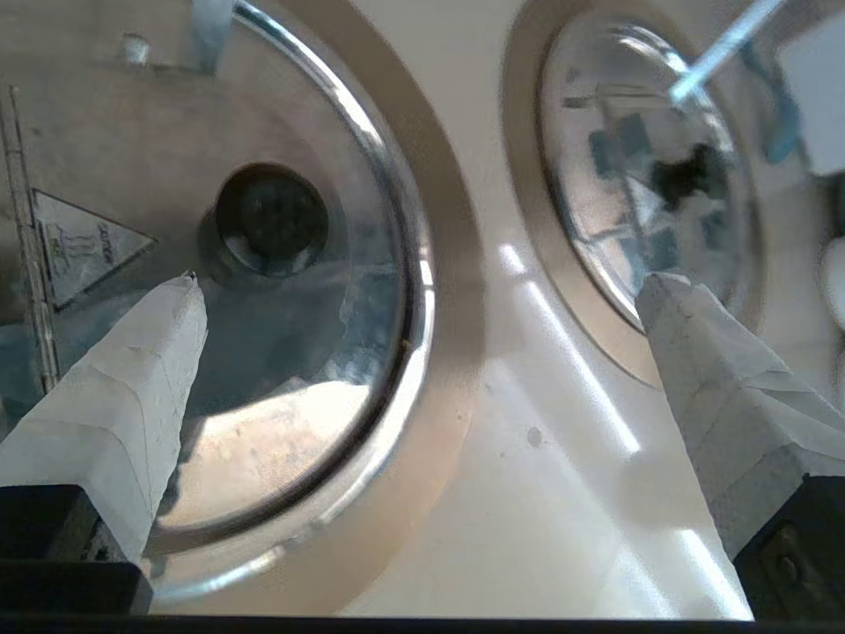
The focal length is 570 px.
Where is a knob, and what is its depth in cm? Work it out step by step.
Position in the image: (271, 215)
Endpoints: (235, 171), (306, 266)
Size in the image = √((306 - 235)² + (266 - 171)²) = 119 px
True size ≈ 4.9 cm
Depth = focal length × true size / size in the image = 570 × 4.9 / 119 = 23.5 cm
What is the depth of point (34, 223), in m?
0.194
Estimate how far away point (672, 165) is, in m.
0.431
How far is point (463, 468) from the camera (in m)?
0.275
